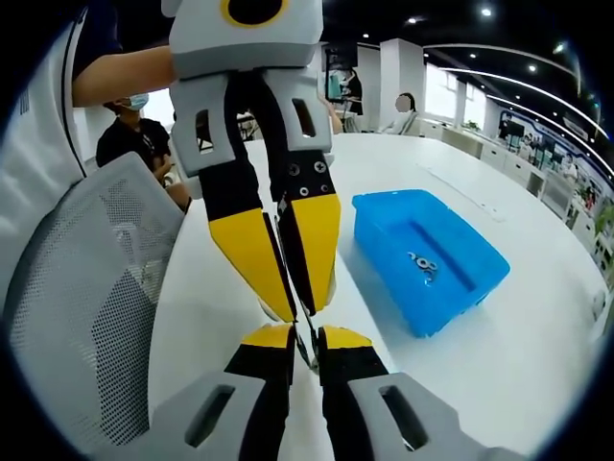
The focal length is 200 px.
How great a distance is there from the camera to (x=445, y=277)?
0.626ft

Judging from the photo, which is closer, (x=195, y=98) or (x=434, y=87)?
(x=195, y=98)

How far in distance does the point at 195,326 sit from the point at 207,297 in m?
0.035

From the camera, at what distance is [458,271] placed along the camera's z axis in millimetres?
193

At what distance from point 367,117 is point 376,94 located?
2.058 feet

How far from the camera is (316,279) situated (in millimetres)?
80

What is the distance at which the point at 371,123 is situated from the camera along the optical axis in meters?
3.991

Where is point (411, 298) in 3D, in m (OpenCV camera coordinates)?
(0.087, 0.053, 0.150)

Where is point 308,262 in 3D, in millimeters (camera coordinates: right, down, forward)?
(0, 11, 79)

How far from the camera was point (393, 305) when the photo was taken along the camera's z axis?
0.568 feet

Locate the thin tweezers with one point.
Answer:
(302,348)

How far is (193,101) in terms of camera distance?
71 millimetres

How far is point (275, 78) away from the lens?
0.085m

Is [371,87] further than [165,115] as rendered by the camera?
Yes

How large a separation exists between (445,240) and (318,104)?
227 millimetres

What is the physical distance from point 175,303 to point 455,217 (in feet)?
1.104

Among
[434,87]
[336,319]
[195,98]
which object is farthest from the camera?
[434,87]

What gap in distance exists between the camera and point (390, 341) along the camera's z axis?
145mm
